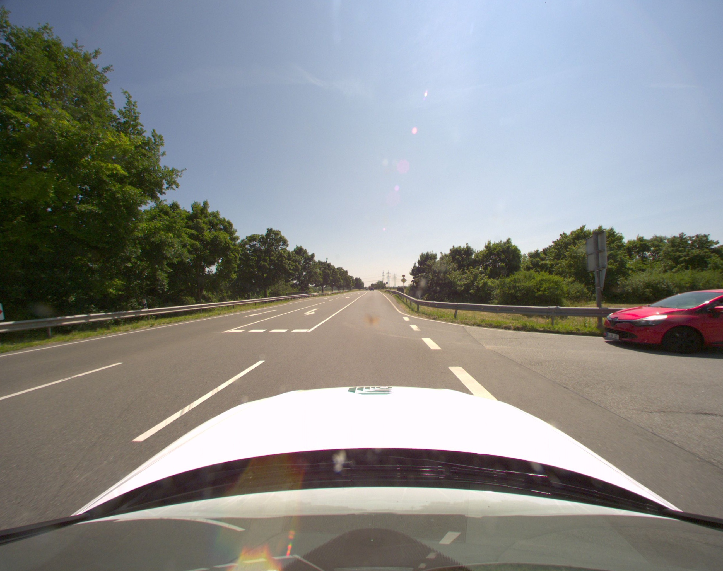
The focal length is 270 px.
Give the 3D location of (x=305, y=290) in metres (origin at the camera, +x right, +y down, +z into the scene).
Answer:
(-12.66, 1.30, 55.90)

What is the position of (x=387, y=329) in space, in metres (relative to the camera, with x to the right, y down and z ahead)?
(0.77, 1.66, 10.04)

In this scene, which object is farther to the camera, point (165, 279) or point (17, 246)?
point (165, 279)

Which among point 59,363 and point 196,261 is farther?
point 196,261

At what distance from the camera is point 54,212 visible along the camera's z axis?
35.9 feet

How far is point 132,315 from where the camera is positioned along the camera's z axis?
486 inches

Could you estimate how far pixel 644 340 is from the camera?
629 cm

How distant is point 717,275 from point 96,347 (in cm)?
5045

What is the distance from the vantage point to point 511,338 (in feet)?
26.6

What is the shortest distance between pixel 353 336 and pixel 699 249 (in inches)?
2126

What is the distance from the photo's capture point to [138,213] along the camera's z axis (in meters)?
10.9

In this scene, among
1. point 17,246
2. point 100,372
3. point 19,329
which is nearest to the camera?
point 100,372

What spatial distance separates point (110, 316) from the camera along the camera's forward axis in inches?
447

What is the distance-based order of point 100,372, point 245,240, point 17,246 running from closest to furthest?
point 100,372, point 17,246, point 245,240

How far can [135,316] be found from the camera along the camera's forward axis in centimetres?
1243

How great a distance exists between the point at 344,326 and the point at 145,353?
636 centimetres

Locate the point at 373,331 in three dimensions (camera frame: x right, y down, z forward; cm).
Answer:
(23, 166, 963)

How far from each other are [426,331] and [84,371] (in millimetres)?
8473

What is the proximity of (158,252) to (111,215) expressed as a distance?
108 inches

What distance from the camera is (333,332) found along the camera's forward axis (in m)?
9.37

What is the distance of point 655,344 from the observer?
244 inches

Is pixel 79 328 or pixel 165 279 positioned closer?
pixel 79 328

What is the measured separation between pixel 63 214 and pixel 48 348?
6073 millimetres
